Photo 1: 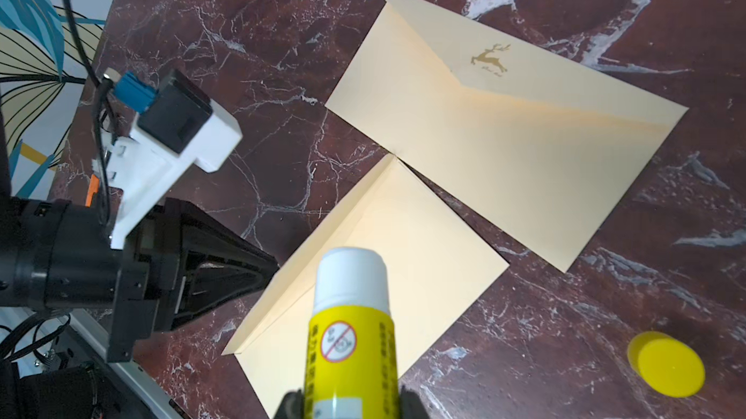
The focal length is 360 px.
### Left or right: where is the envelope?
Right

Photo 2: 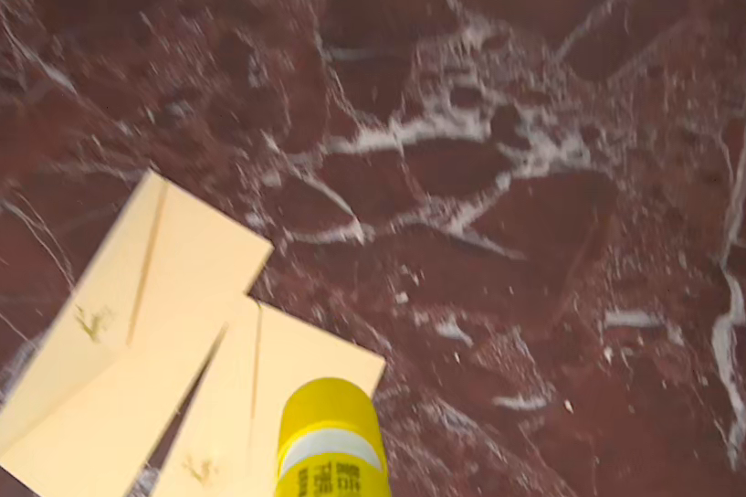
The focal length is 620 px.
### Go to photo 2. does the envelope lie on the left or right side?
Left

